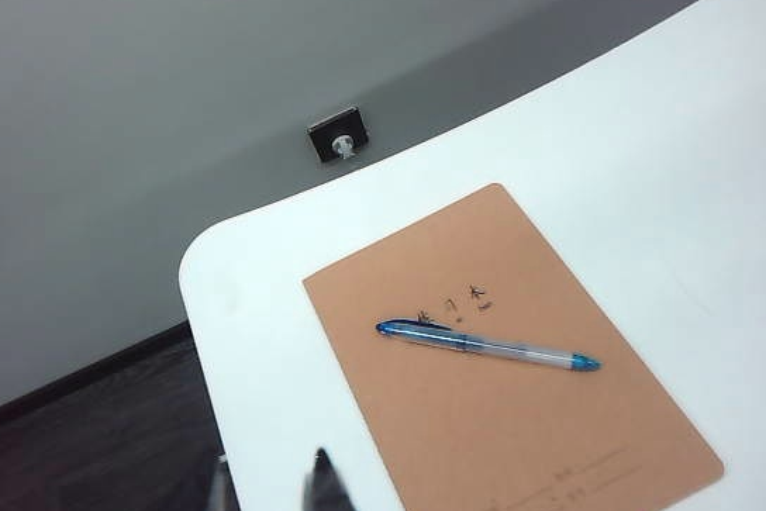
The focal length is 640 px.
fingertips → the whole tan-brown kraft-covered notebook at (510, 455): 14.0 in
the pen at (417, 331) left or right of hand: Right
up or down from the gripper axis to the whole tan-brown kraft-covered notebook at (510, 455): Down
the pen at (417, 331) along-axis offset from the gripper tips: 11.9 in
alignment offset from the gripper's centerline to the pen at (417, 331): 2.8 in right and 8.6 in down
